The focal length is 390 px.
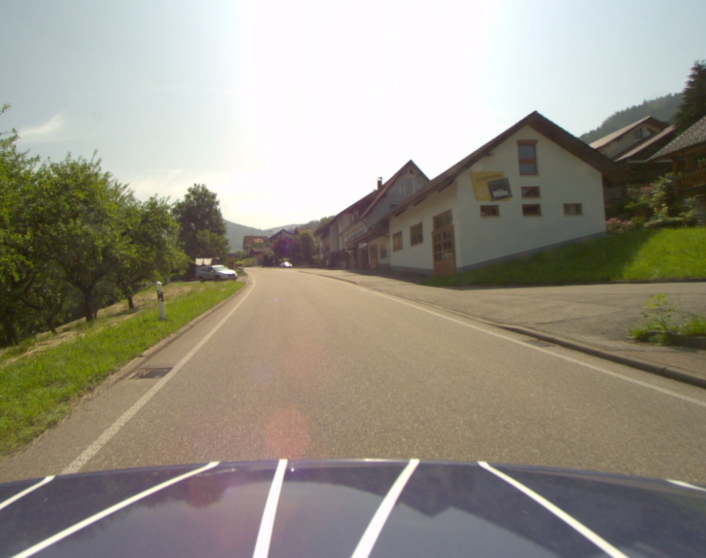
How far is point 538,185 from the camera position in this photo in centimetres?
2420

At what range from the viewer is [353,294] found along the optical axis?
18.6 metres

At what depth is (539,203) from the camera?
24.2m

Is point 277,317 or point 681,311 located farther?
point 277,317

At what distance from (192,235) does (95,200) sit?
66.4 metres

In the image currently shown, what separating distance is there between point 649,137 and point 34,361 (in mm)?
64168

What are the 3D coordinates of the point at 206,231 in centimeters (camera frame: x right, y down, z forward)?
(-2946, -940, 7323)

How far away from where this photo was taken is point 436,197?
26.0 metres

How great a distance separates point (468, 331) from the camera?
947 centimetres

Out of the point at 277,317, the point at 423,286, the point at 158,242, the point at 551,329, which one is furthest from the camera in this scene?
the point at 423,286

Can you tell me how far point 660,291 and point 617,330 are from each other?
5.59 meters

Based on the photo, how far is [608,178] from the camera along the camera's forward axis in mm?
25182

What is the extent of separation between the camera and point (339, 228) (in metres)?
70.1

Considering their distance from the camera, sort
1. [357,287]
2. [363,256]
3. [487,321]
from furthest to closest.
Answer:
[363,256], [357,287], [487,321]

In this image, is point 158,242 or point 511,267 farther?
point 511,267

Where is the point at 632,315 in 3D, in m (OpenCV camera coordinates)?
(5.70, 0.74, 9.41)

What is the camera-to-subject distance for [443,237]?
82.4 feet

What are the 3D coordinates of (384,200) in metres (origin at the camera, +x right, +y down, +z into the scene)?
(3.30, -9.27, 47.23)

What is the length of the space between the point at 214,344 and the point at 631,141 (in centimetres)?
6127

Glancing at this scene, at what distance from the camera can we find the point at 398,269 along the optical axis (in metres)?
33.5

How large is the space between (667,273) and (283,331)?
13213 millimetres

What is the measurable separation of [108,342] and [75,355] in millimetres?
922

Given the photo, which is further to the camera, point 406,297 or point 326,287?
point 326,287
